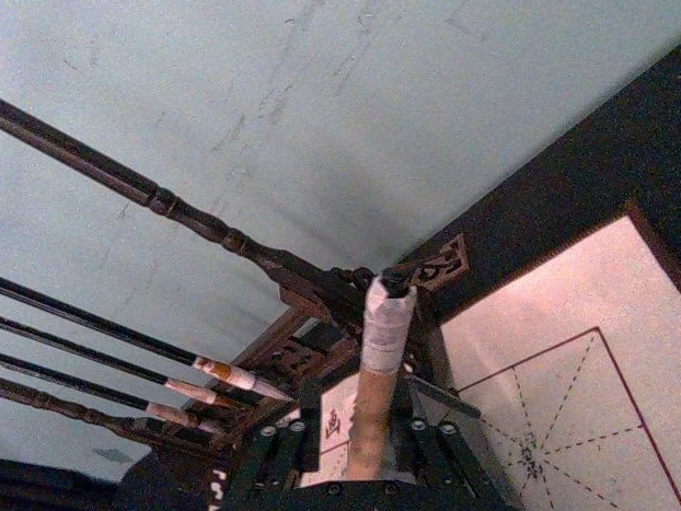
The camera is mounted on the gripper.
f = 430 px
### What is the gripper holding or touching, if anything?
It is holding a light brown stick with a white wrapping around part of it.

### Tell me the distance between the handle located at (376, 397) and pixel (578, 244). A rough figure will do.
about 7 inches

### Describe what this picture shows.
A wrist or hand-held gripper camera looks past a light brown stick with a white wrapping toward a dark carved wooden rack with hanging calligraphy brushes and a sheet of paper with a red-lined practice grid, against a pale wall or surface.

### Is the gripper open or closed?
The gripper is closed around a stick-like object.

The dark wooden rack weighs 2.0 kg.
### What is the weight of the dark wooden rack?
The dark wooden rack weighs 2.0 kg.

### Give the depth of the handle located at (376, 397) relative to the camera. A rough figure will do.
about 6 inches

